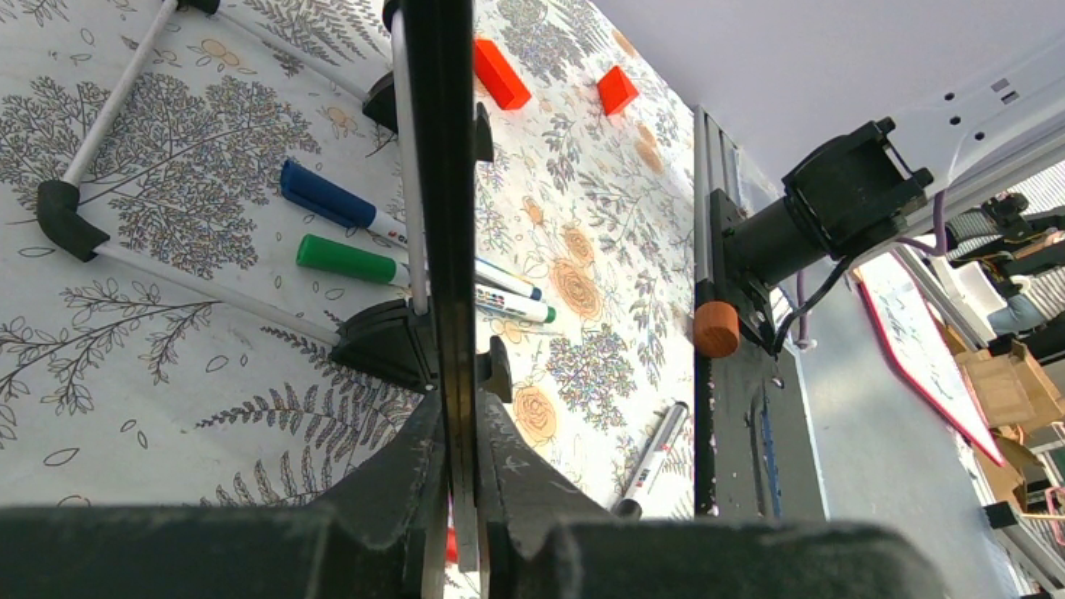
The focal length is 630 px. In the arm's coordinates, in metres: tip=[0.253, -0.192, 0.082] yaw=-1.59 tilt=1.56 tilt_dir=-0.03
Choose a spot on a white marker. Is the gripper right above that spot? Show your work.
White marker: pixel (510, 303)
Where the gripper would land: (317, 508)
Offset right in the image ~ 0.078 m
Offset up in the image ~ 0.122 m
Image right, in the arm's axes = (cos(yaw), sin(yaw)) = (cos(-1.59), sin(-1.59)) = (-0.019, -1.000)
Image up, in the arm's axes = (-sin(yaw), cos(yaw)) = (1.000, -0.019)
Move = offset right * image right + offset up * image up = 0.078 * (-0.019, -1.000) + 0.122 * (1.000, -0.019) = (0.121, -0.080) m
New position = tip + move = (0.253, -0.192) + (0.121, -0.080) = (0.374, -0.272) m
Distance to move = sqrt(0.121**2 + (-0.080)**2) = 0.145 m
Lined up (within 0.02 m)? 0.145 >= 0.02, so no
